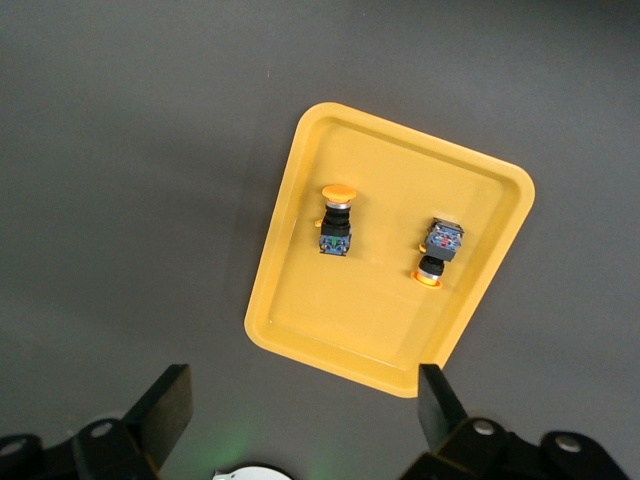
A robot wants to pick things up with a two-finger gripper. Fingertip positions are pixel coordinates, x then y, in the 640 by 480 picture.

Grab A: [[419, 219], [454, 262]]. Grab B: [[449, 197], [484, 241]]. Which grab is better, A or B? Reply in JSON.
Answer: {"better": "A", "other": "slips"}

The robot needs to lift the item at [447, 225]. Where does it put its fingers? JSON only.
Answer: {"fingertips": [[410, 241], [457, 256]]}

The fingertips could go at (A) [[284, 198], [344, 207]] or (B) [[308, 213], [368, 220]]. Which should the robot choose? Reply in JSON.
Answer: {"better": "B", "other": "finger_hits_object"}

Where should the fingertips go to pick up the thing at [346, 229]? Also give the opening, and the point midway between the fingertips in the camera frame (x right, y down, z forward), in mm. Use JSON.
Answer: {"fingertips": [[316, 215], [360, 220]], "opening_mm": 53, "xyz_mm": [18, -28, 468]}

